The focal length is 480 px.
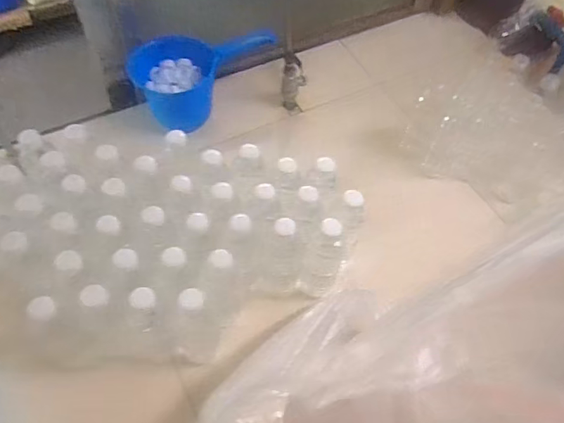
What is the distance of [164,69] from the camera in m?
0.885

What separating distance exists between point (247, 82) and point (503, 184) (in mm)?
509

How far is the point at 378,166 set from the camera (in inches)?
37.55

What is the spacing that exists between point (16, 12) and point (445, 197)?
7.401ft

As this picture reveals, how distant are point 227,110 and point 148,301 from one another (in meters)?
0.480

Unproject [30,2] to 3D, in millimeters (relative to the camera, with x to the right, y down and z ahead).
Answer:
(-1192, -988, 2260)

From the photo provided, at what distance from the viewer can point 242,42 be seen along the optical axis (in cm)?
89.1

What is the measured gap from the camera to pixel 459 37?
1.076 meters

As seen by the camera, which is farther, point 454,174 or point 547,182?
point 454,174

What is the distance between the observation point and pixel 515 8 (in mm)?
1112

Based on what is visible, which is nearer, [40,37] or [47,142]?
[47,142]

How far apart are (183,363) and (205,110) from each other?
1.565ft

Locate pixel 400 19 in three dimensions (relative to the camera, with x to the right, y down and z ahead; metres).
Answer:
(0.283, -0.460, 1.143)

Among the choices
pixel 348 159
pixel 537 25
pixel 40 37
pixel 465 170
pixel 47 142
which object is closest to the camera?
pixel 47 142

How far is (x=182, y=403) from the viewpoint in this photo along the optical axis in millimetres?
700

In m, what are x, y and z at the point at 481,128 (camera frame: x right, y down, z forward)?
(0.343, -0.143, 0.822)

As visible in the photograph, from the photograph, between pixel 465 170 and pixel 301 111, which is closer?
pixel 465 170

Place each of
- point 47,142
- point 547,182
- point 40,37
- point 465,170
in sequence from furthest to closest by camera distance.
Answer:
1. point 40,37
2. point 465,170
3. point 547,182
4. point 47,142

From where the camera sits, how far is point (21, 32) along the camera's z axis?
230.9 centimetres

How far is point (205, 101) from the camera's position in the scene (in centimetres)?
91.7

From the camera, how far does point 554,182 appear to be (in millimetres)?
784

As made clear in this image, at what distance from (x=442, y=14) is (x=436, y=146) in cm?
42.8

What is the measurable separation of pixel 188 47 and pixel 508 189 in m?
0.635
